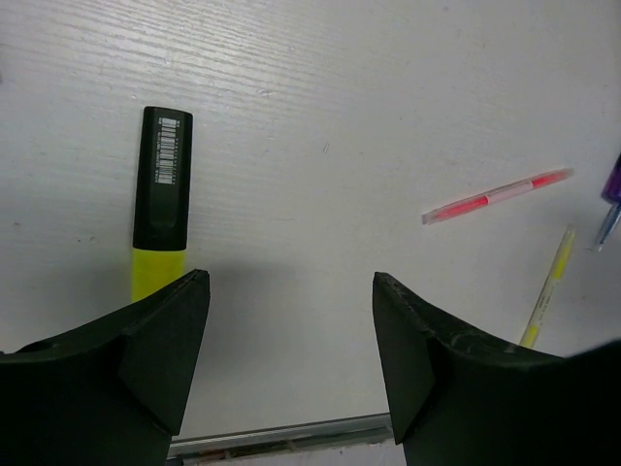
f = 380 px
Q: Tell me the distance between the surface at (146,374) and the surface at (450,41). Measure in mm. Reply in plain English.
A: In the real scene, the surface at (146,374) and the surface at (450,41) are separated by 268 millimeters, point to point.
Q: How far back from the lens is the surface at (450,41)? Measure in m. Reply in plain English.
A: The surface at (450,41) sits 0.253 meters from the camera.
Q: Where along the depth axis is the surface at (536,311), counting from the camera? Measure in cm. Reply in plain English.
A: Measured from the camera, the surface at (536,311) is 35.9 centimeters away.
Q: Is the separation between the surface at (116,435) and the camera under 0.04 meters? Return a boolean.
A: False
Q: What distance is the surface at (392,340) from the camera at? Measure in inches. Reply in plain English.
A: In camera coordinates, the surface at (392,340) has a depth of 4.5 inches.
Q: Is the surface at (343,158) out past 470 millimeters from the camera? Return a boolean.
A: False
